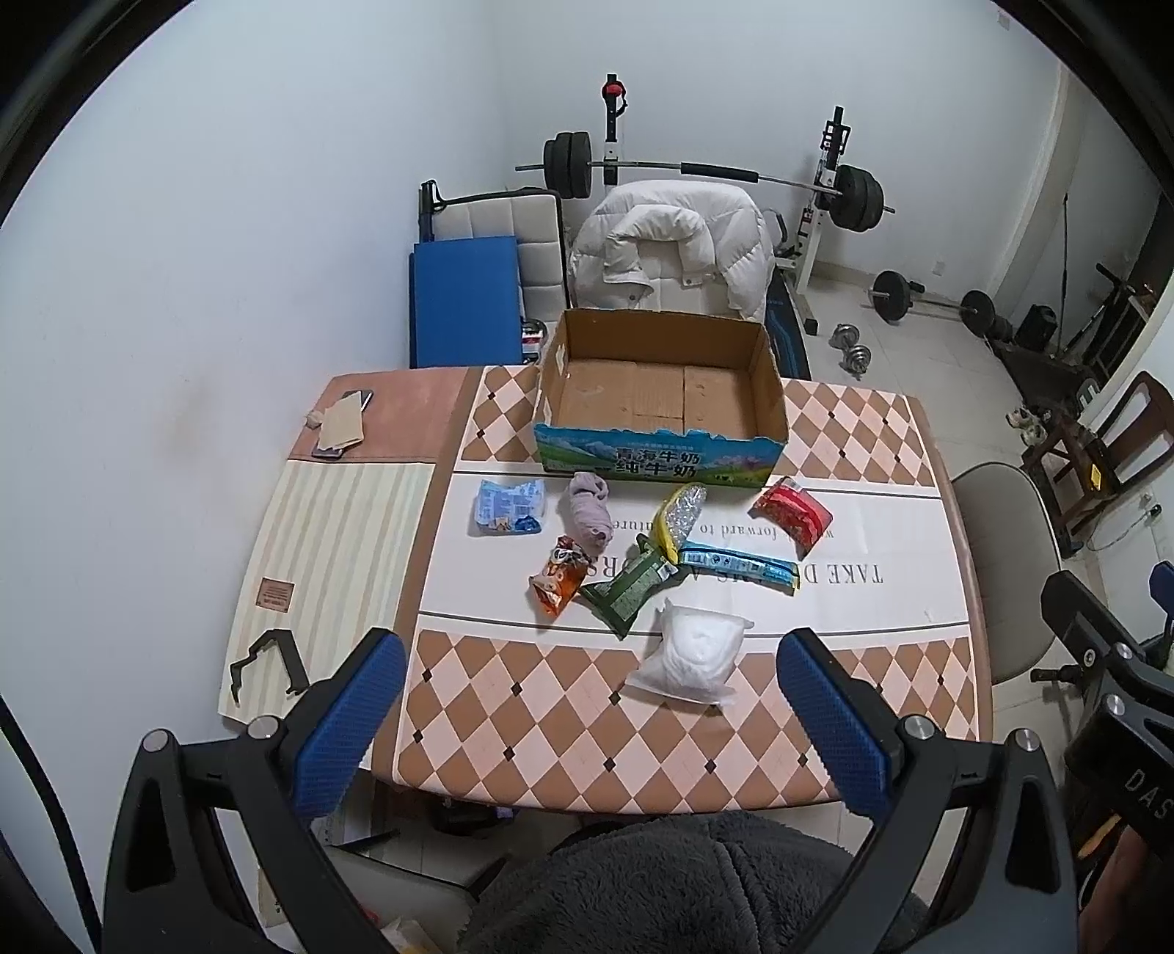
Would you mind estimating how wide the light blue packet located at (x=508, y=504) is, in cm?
6.9 cm wide.

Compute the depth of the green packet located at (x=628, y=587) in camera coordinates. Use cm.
Depth: 55.7 cm.

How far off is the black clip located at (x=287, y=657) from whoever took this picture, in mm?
509 mm or so.

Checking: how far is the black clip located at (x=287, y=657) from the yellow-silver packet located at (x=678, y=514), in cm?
It's about 60.2 cm.

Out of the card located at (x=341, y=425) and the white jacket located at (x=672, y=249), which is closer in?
The card is nearer.

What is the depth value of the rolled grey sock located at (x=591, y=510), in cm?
60.1 cm or so.

